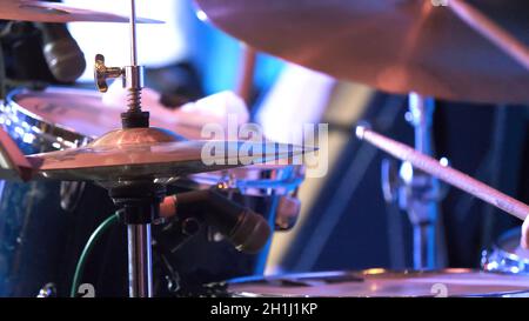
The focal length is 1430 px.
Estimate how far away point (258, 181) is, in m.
2.006
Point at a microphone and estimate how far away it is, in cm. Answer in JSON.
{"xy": [221, 218], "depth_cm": 182.2}
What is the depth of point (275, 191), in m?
2.053
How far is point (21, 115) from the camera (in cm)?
194.3
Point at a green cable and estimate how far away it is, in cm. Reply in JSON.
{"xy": [89, 251], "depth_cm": 184.5}
